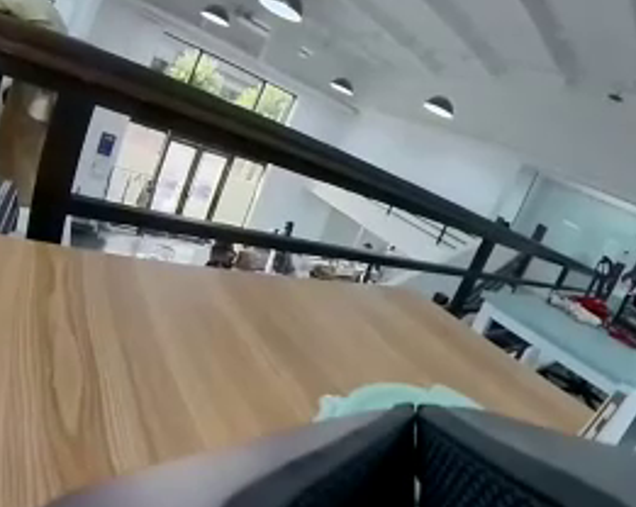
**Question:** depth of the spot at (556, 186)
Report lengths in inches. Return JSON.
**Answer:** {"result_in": 188.8}

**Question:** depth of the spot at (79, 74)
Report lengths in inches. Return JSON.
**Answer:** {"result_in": 18.5}

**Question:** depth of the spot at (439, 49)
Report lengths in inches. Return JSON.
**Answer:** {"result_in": 201.4}

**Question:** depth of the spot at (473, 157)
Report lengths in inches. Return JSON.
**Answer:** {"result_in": 214.6}

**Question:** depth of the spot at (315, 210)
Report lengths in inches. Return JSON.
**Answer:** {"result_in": 249.0}

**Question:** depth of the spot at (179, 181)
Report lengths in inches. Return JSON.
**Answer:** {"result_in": 228.0}

